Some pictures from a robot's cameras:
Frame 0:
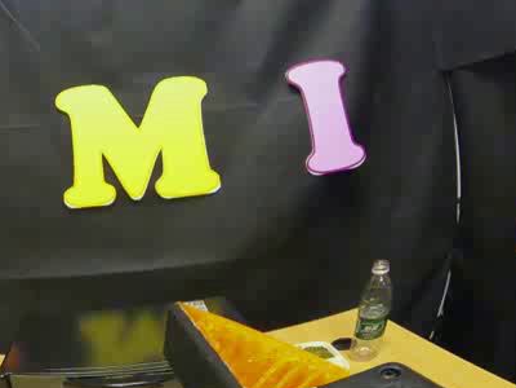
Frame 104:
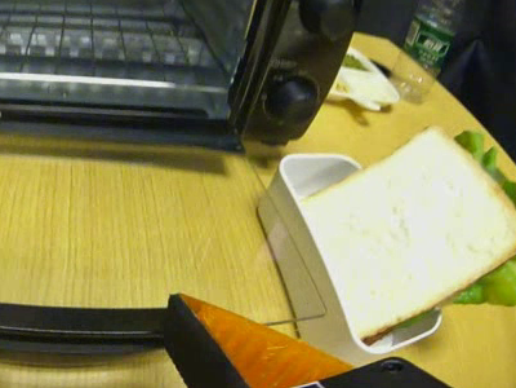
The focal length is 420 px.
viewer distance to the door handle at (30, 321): 135 mm
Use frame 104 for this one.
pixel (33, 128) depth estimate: 224 mm
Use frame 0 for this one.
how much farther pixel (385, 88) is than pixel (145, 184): 163 mm
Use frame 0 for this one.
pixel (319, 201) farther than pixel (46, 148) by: 197 mm
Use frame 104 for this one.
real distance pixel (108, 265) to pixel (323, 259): 109 mm
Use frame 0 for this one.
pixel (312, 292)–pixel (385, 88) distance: 573 mm
